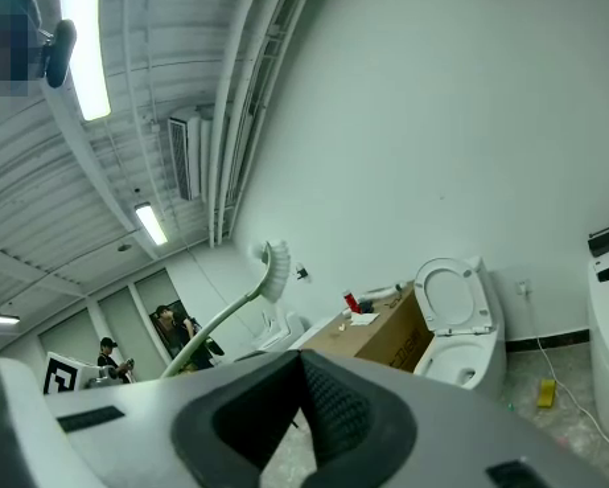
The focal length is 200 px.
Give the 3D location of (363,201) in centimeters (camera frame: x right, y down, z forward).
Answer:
(40.2, -28.7, 131.1)

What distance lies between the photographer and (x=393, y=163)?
41.36 inches

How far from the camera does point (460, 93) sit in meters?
0.636

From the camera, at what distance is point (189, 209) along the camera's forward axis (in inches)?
113.91

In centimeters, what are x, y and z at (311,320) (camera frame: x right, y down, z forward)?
(9.1, 105.2, 263.0)

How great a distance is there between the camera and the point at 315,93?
1234 millimetres

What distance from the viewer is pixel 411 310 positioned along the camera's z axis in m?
1.065

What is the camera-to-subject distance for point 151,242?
2778 mm

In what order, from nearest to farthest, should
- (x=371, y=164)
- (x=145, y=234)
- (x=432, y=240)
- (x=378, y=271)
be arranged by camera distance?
(x=432, y=240) → (x=371, y=164) → (x=378, y=271) → (x=145, y=234)

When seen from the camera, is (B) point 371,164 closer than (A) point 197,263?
Yes

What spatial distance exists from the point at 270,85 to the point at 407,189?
1364 mm

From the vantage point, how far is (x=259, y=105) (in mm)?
1607

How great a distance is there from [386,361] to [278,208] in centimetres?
179.6

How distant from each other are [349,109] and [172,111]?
5.131 ft

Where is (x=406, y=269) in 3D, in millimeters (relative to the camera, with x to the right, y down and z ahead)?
(676, 165, 1240)

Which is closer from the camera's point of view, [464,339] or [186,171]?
[464,339]

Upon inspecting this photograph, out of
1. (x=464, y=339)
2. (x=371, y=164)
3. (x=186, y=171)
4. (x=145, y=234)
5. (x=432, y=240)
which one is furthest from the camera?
(x=145, y=234)

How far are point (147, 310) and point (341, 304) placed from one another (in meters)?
3.579

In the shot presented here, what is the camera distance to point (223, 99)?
1.306 metres

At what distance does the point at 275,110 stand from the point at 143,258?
134.86 inches

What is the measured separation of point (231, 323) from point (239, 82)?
362.9 centimetres

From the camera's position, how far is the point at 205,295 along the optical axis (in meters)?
3.508

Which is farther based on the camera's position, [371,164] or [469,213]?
[371,164]
